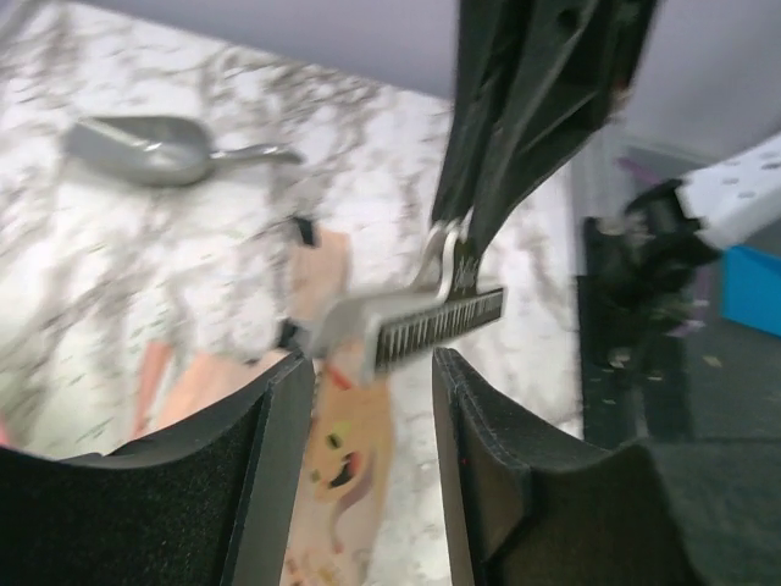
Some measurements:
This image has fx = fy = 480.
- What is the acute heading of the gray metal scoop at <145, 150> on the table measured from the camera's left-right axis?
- approximately 3 deg
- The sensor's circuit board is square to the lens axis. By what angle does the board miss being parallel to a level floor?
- approximately 30 deg
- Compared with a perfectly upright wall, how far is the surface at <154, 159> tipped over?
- approximately 83 deg
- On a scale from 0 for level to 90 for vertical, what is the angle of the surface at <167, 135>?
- approximately 28 deg
